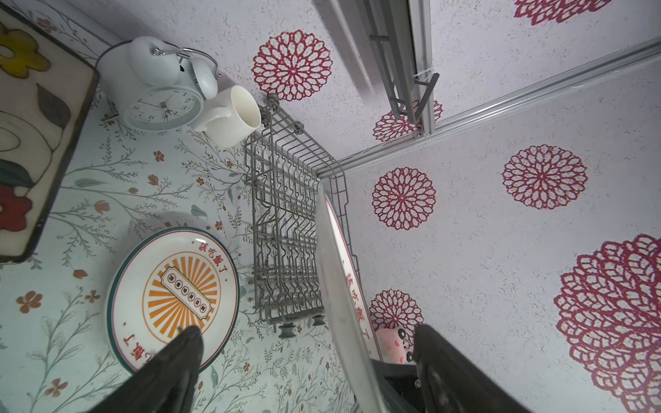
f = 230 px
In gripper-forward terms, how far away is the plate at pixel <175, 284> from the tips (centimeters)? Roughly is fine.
About 16 cm.
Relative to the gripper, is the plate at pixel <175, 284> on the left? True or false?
true
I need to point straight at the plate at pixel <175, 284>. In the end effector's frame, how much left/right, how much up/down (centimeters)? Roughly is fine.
18 cm to the left, 14 cm down.
